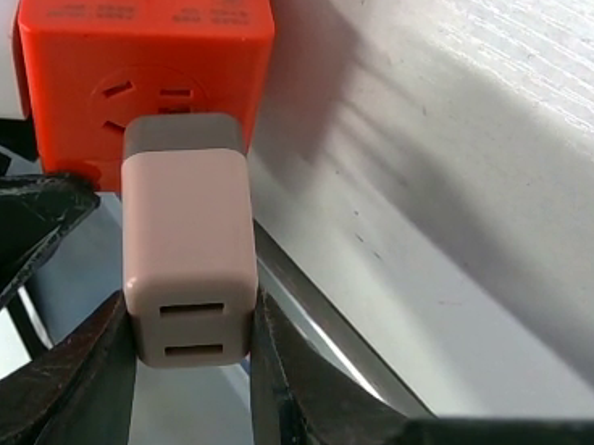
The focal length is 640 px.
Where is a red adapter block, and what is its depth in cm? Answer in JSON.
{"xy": [129, 37], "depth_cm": 14.4}
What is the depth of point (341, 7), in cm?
16.1
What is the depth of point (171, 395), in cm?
42.7
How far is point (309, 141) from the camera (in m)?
0.19
